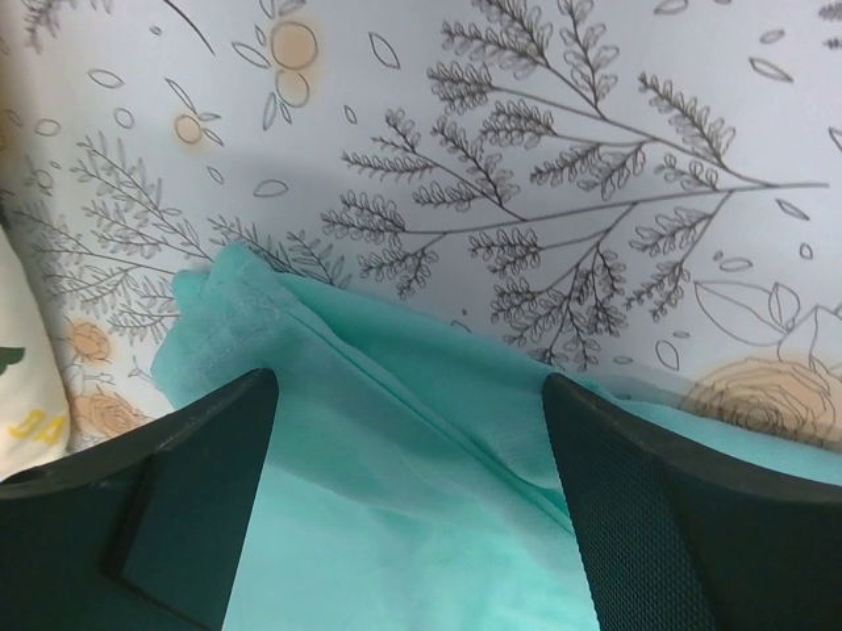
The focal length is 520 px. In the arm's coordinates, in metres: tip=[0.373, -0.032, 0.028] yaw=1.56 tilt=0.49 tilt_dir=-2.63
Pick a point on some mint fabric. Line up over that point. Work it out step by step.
Mint fabric: pixel (411, 509)
Where the gripper would land: (410, 372)
Error right in the image ~ 0.002 m
Error up in the image ~ -0.047 m
Image right, in the arm's axes = (cos(yaw), sin(yaw)) = (cos(1.56), sin(1.56)) = (0.011, 1.000)
Image up, in the arm's axes = (-sin(yaw), cos(yaw)) = (-1.000, 0.011)
Move = error right * image right + error up * image up = 0.002 * (0.011, 1.000) + (-0.047) * (-1.000, 0.011) = (0.047, 0.001) m
Target = tip + move = (0.373, -0.032) + (0.047, 0.001) = (0.420, -0.031) m
Distance to move = sqrt(0.047**2 + 0.001**2) = 0.047 m
Already lined up (within 0.02 m)? 0.047 >= 0.02, so no
